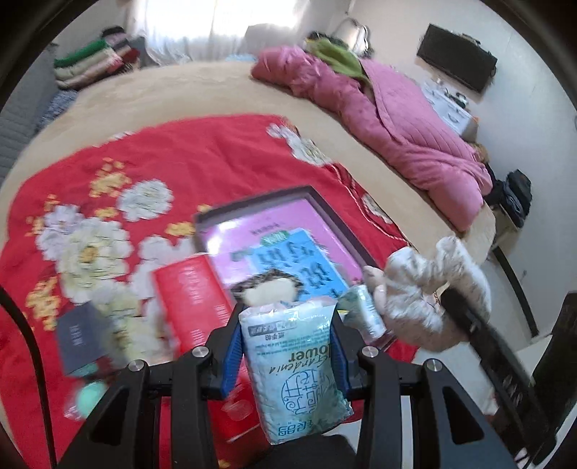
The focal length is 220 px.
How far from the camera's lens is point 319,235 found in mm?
380

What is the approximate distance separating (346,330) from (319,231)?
30.0cm

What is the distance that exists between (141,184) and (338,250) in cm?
40.0

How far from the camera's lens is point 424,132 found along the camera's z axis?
58.2 cm

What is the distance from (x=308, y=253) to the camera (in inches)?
13.90

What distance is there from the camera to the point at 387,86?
2.226 feet

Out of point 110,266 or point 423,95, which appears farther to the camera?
point 423,95

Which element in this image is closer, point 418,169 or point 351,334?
point 351,334

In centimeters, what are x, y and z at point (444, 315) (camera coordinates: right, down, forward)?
(12.3, 5.0, 13.6)

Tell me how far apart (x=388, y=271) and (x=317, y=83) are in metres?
0.92

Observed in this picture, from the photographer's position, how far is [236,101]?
2.171ft

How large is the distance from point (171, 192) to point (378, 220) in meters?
0.42

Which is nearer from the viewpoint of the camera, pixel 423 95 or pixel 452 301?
pixel 452 301

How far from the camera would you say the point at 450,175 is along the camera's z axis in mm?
489

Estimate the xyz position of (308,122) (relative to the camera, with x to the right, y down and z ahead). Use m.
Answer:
(0.075, -0.448, 0.668)

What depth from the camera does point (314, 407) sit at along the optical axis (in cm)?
9.0

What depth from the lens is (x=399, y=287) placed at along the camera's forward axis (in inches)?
6.30

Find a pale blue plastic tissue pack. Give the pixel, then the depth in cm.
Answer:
(294, 364), 9.3 cm
